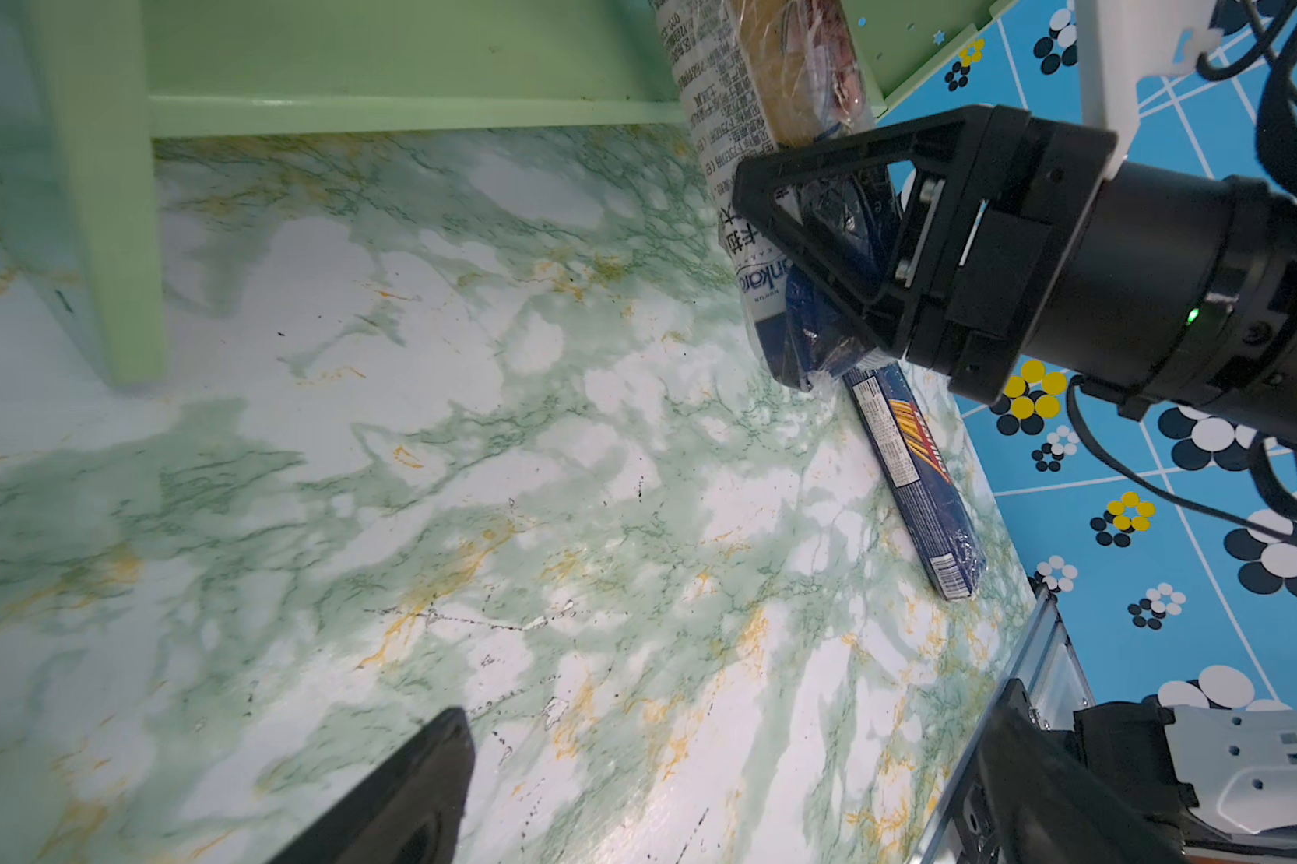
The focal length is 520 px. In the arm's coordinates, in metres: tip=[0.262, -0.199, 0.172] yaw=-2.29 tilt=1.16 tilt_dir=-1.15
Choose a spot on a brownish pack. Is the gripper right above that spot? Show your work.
Brownish pack: pixel (761, 268)
Spot straight below the gripper: (427, 748)
Offset right in the image ≈ 0.034 m
Offset up in the image ≈ 0.144 m
Image right, in the arm's axes = (cos(yaw), sin(yaw)) = (cos(-2.29), sin(-2.29)) = (-0.659, -0.752)
Image up, in the arm's axes = (-sin(yaw), cos(yaw)) = (0.752, -0.659)
Move = offset right * image right + offset up * image up = 0.034 * (-0.659, -0.752) + 0.144 * (0.752, -0.659) = (0.086, -0.120) m
Goal = tip + move = (0.262, -0.199) + (0.086, -0.120) = (0.348, -0.319) m
Length of the move = sqrt(0.086^2 + (-0.120)^2) = 0.148 m
Lined up (within 0.02 m)? 0.148 >= 0.02, so no
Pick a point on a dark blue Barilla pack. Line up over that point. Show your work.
Dark blue Barilla pack: pixel (915, 477)
Spot straight below the gripper: (427, 748)
Offset right in the image ≈ 0.354 m
Offset up in the image ≈ 0.204 m
Image right, in the arm's axes = (cos(yaw), sin(yaw)) = (cos(-2.29), sin(-2.29)) = (-0.659, -0.752)
Image up, in the arm's axes = (-sin(yaw), cos(yaw)) = (0.752, -0.659)
Move = offset right * image right + offset up * image up = 0.354 * (-0.659, -0.752) + 0.204 * (0.752, -0.659) = (-0.080, -0.401) m
Goal = tip + move = (0.262, -0.199) + (-0.080, -0.401) = (0.182, -0.600) m
Length of the move = sqrt((-0.080)^2 + (-0.401)^2) = 0.409 m
Lined up already (within 0.02 m)? 0.409 >= 0.02, so no
